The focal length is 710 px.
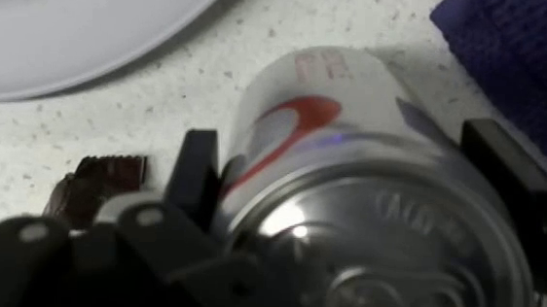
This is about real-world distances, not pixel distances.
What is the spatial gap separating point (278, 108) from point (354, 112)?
0.02 m

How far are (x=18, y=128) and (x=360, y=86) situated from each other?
5.66 inches

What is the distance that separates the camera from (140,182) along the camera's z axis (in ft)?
0.82

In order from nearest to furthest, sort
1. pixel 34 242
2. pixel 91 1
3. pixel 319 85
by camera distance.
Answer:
pixel 34 242 → pixel 319 85 → pixel 91 1

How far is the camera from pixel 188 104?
0.807ft

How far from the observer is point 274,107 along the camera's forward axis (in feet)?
0.53

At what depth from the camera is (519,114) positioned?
9.24 inches

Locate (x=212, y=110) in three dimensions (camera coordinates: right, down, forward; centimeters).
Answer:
(-2.1, -1.5, 24.6)

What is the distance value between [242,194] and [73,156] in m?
0.14

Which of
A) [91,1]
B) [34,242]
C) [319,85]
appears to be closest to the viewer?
[34,242]

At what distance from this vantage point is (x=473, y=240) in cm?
12.9

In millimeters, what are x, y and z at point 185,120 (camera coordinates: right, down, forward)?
(-31, -12, 248)

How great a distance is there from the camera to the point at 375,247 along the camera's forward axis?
125 millimetres

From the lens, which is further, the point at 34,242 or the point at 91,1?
the point at 91,1

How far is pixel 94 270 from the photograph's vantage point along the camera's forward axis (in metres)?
0.12

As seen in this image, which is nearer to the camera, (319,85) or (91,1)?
(319,85)

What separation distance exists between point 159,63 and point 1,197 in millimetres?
82

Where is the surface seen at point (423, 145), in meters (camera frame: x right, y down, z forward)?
(0.027, -0.002, 0.132)

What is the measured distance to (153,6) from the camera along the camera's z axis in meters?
0.22

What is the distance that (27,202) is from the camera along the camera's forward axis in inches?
10.33

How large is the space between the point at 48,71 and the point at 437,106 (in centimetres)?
13.0

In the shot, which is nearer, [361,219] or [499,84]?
[361,219]
